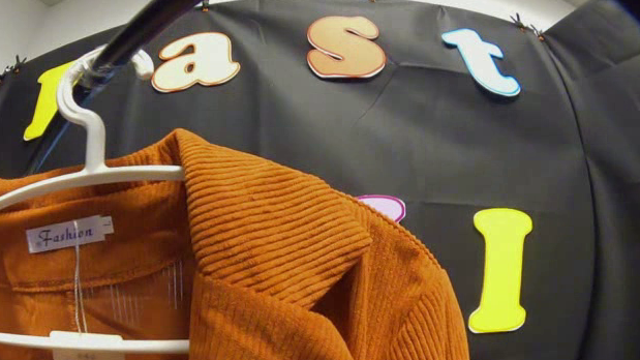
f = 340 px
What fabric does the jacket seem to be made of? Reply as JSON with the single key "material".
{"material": "corduroy"}
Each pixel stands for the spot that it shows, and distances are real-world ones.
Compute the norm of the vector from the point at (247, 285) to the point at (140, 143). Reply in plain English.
A string stretched from the point at (247, 285) to the point at (140, 143) would measure 69.8 centimeters.
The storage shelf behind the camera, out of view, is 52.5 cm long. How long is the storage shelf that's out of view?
52.5 cm
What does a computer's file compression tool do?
It shrinks files so they take up less storage space and are quicker to send.
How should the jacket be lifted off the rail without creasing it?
Lift it by the hanger's hook
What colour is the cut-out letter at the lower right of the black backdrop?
Bright yellow
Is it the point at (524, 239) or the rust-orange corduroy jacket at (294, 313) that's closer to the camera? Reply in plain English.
Between the point at (524, 239) and the rust-orange corduroy jacket at (294, 313), the one more in the foreground is the rust-orange corduroy jacket at (294, 313).
